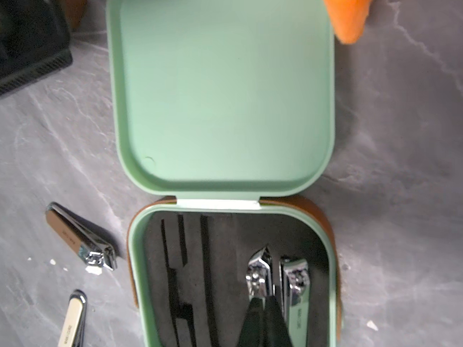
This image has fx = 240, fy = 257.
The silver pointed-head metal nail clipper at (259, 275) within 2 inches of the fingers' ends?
yes
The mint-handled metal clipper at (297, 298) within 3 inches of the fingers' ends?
yes
